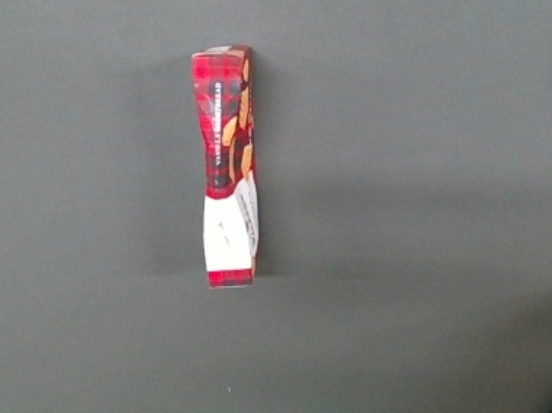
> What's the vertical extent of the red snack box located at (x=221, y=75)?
0.119 m
